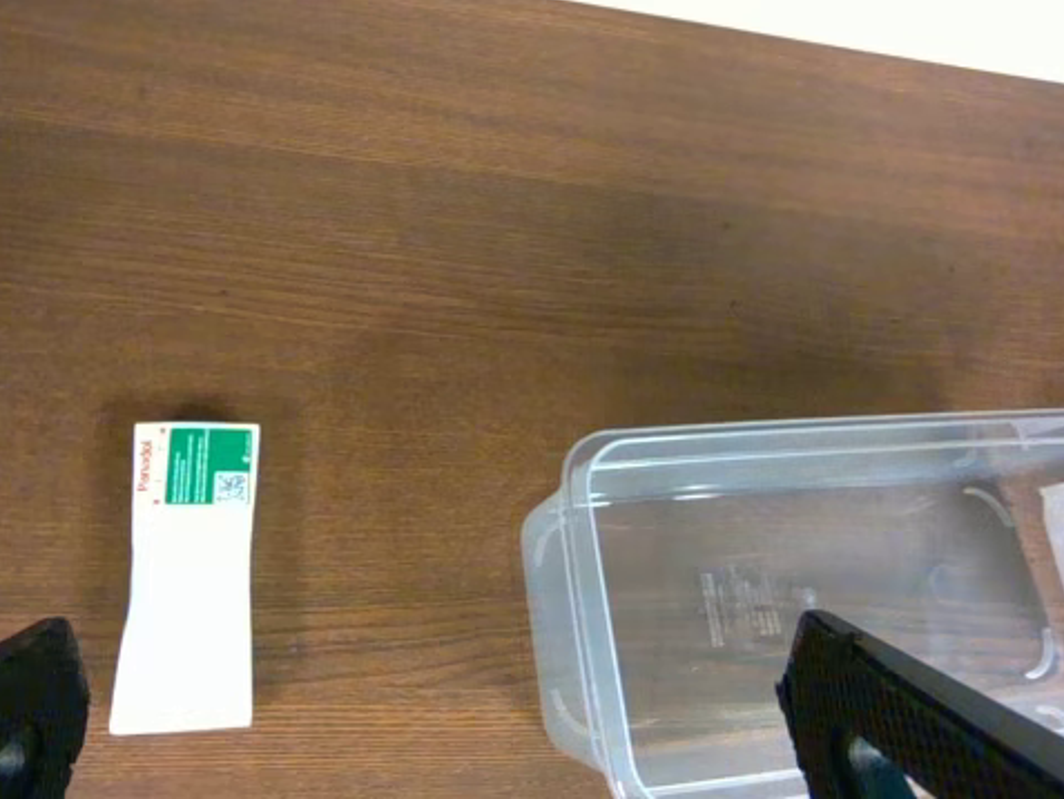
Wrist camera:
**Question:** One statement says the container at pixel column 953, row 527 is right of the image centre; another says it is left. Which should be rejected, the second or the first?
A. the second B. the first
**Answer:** A.

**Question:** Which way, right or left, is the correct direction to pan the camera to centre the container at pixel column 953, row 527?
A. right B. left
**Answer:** A.

